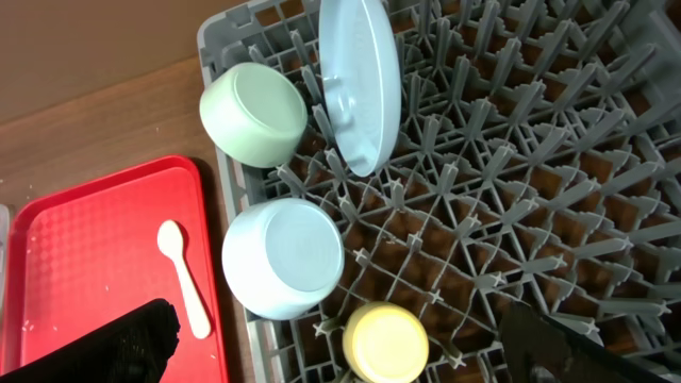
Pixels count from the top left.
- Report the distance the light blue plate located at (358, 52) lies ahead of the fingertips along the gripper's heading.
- About 30.4 centimeters.
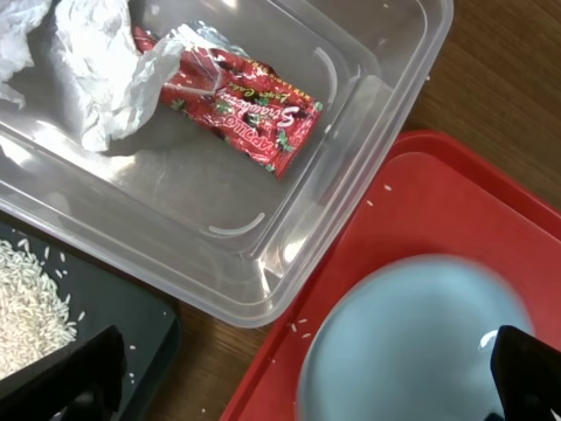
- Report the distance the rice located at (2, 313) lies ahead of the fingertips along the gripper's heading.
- About 11.4 centimeters.
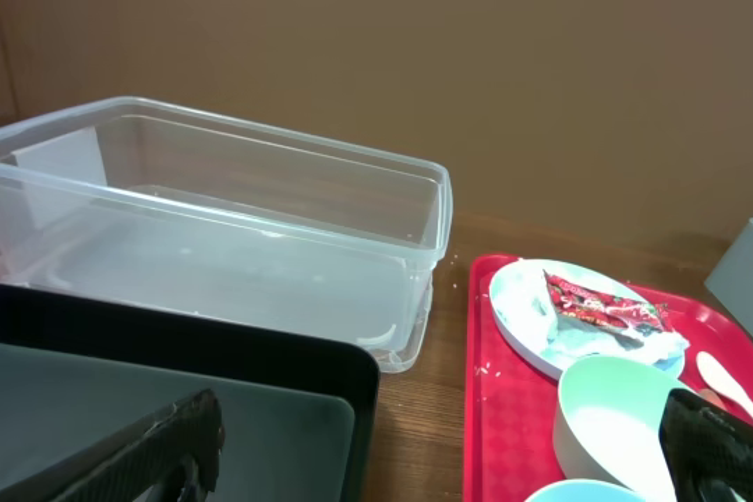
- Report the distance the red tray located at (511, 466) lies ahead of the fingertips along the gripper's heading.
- About 12.9 centimeters.
